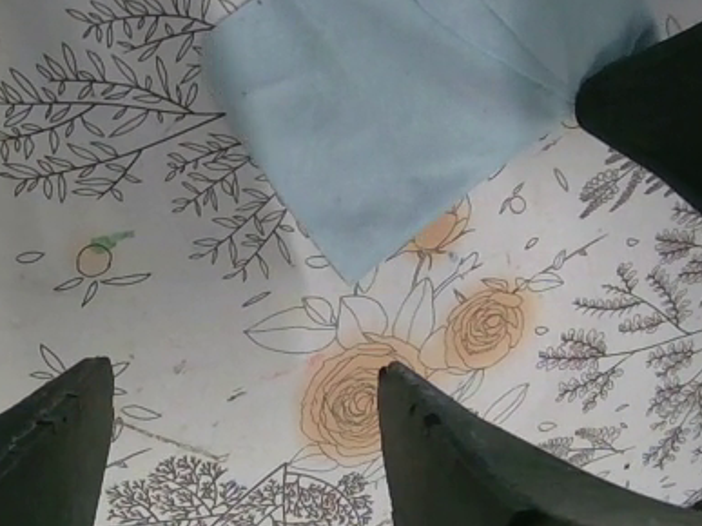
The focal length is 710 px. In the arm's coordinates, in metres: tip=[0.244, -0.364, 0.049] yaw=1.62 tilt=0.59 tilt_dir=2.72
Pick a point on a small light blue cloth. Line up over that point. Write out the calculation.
Small light blue cloth: pixel (439, 35)
Spot straight below the gripper: (202, 315)
Gap right in the image ≈ 0.058 m
Gap up in the image ≈ 0.068 m
Image right, in the arm's axes = (cos(yaw), sin(yaw)) = (cos(1.62), sin(1.62)) = (-0.049, 0.999)
Image up, in the arm's axes = (-sin(yaw), cos(yaw)) = (-0.999, -0.049)
Move = gap right × image right + gap up × image up = 0.058 × (-0.049, 0.999) + 0.068 × (-0.999, -0.049) = (-0.071, 0.055) m
Goal = tip + move = (0.244, -0.364) + (-0.071, 0.055) = (0.173, -0.309) m
Length of the move = √((-0.071)² + 0.055²) = 0.090 m
Lined up to begin with (within 0.02 m)? 0.090 ≥ 0.02, so no
